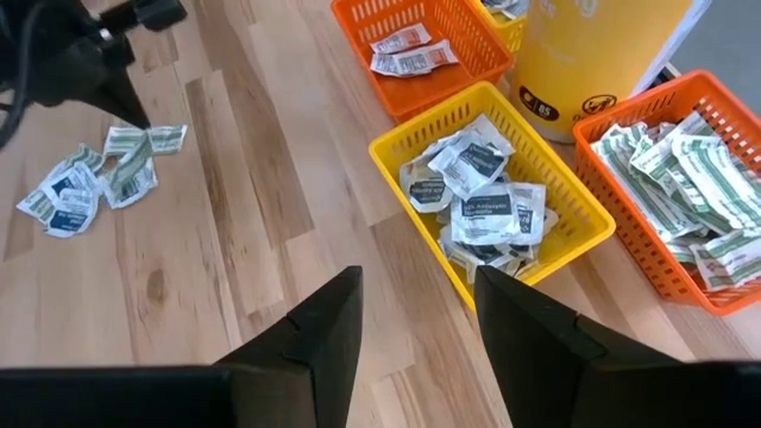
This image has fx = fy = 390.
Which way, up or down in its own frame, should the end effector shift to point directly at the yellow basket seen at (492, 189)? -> Down
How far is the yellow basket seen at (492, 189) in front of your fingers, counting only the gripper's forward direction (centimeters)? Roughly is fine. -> ~19 cm
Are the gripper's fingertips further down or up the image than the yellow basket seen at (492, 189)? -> Down
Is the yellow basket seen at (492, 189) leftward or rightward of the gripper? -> Right
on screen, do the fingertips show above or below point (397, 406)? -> Above
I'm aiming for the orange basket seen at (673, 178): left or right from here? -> Right
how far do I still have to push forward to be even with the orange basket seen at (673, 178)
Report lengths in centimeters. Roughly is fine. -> ~15 cm
